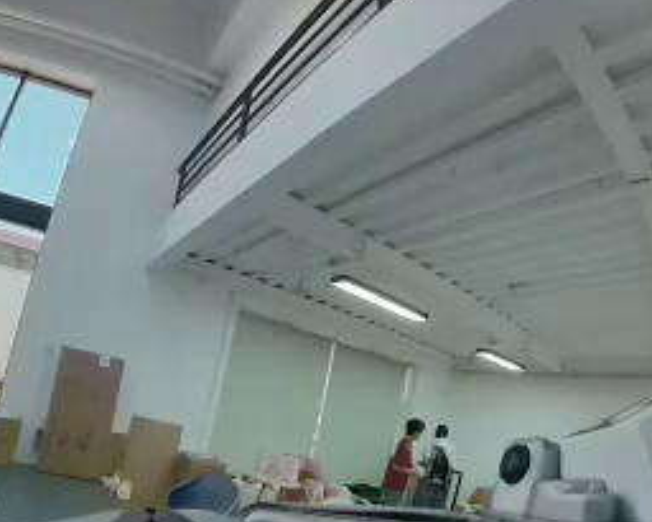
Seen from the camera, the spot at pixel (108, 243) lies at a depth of 144.9 inches.
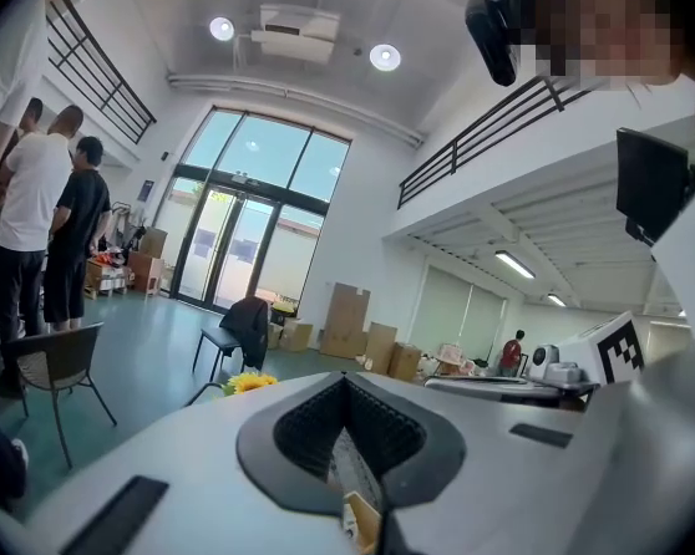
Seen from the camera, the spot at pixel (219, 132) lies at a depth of 123.4 inches.
